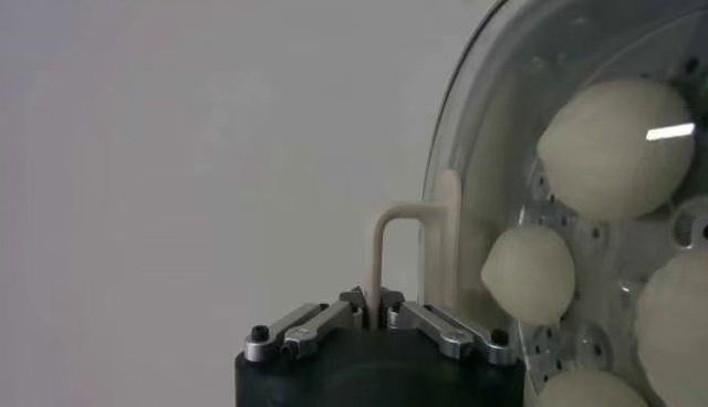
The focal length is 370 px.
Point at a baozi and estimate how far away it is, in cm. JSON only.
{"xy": [614, 144], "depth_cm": 17.5}
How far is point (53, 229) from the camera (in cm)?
54.3
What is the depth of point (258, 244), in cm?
53.6
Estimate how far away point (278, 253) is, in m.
0.537
